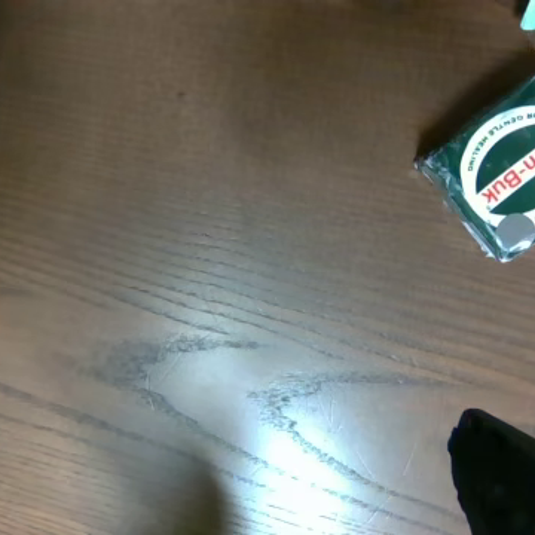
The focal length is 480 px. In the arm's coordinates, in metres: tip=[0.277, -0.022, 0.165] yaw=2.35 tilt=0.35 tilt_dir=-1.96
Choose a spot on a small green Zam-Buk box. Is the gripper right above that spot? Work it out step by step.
Small green Zam-Buk box: pixel (528, 165)
Going straight down, the gripper lands at: (257, 285)
Error right in the picture ≈ 0.122 m
Error up in the picture ≈ 0.064 m
Picture right, in the arm's axes = (cos(yaw), sin(yaw)) = (cos(2.35), sin(2.35)) = (-0.703, 0.711)
Picture up, in the arm's axes = (-sin(yaw), cos(yaw)) = (-0.711, -0.703)
Move = error right × picture right + error up × picture up = 0.122 × (-0.703, 0.711) + 0.064 × (-0.711, -0.703) = (-0.131, 0.042) m
Goal = tip + move = (0.277, -0.022) + (-0.131, 0.042) = (0.146, 0.020) m
Length of the move = √((-0.131)² + 0.042²) = 0.138 m
Lined up (within 0.02 m)? 0.138 ≥ 0.02, so no
